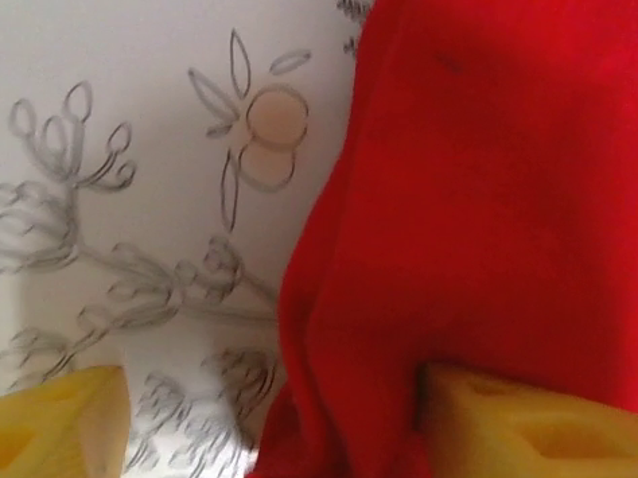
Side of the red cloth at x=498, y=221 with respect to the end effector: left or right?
Right
